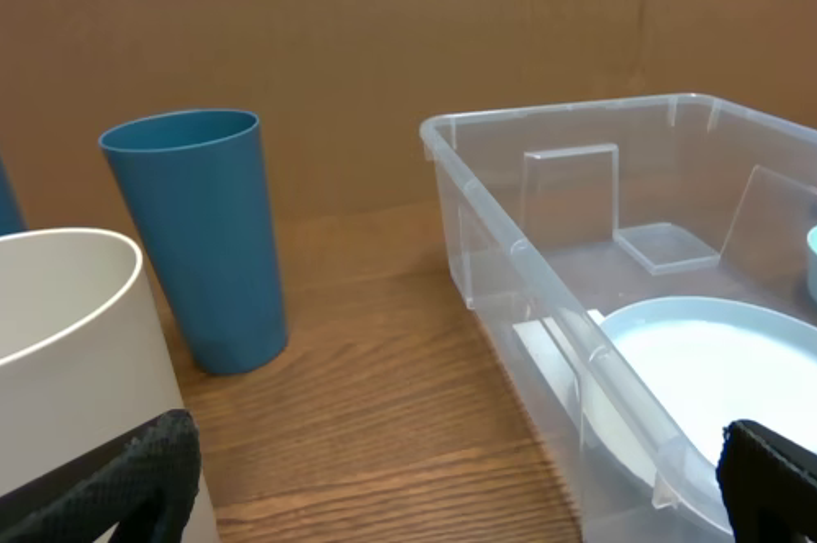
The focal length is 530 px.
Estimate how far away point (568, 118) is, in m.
0.459
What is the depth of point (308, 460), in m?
0.303
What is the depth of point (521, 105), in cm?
61.4
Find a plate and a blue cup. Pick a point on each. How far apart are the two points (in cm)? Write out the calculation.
Plate: at (732, 362), depth ≈ 34.0 cm
Blue cup: at (184, 156), depth ≈ 29.0 cm
Gap in the image plane ≈ 34.9 cm
Depth gap = 34.0 - 29.0 = 5.0 cm
Total distance = √(gap in the image plane² + depth gap²) = √(34.9² + 5.0²) = 35.3 cm
